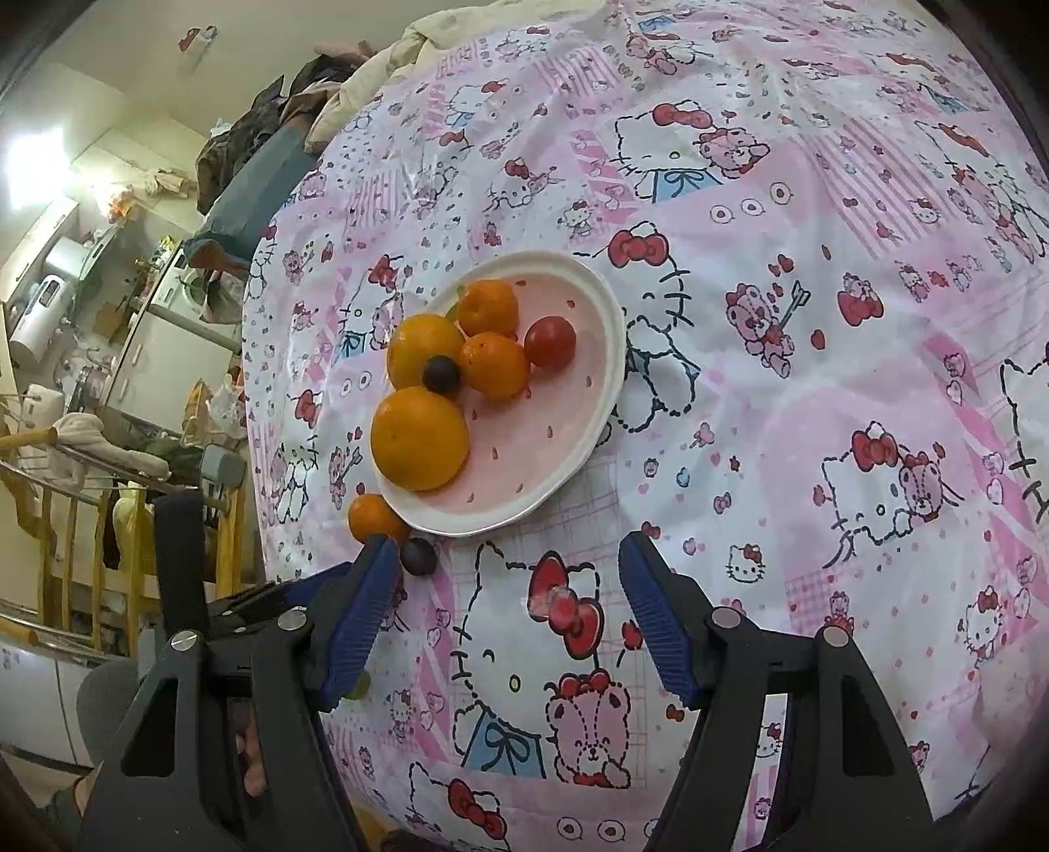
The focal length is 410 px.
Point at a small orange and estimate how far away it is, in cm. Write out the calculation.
Position in the image: (493, 365)
Edges: (462, 347), (526, 384)
Span in pixels = sqrt((526 - 462)**2 + (384 - 347)**2) = 74 px
Actual span ~ 4.5 cm
Depth = focal length * actual span / span in pixels = 410 * 4.5 / 74 = 24.9 cm
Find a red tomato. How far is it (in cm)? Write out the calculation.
Position in the image: (551, 335)
Edges: (550, 316), (550, 369)
Span in pixels = 369 - 316 = 53 px
Actual span ~ 3.2 cm
Depth = focal length * actual span / span in pixels = 410 * 3.2 / 53 = 24.8 cm
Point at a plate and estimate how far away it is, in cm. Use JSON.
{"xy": [530, 442], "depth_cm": 24.2}
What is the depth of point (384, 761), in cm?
20.2
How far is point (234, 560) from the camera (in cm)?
119.3
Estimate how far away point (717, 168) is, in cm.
20.3
